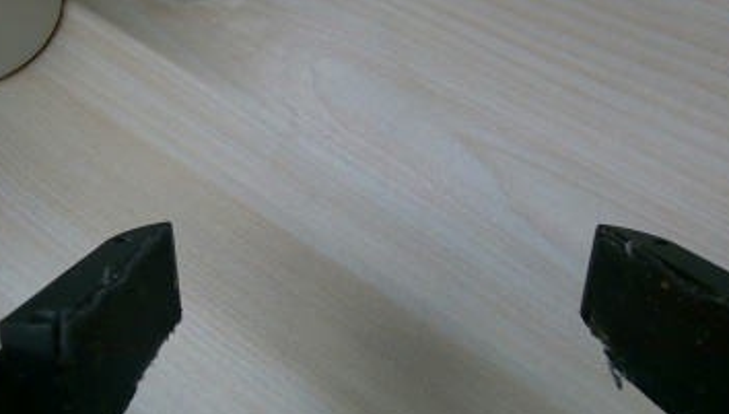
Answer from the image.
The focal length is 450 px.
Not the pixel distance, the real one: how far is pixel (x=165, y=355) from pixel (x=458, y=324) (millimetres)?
I'd say 105 mm.

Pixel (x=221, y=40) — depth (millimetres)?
Pixel (x=221, y=40) sits about 199 mm away.

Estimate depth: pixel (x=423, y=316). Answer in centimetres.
About 16.1 cm from the camera.

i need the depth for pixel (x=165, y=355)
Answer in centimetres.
Estimated at 15.7 cm.

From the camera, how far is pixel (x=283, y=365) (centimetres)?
It's roughly 15.6 cm from the lens.

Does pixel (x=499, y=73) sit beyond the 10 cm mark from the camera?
yes

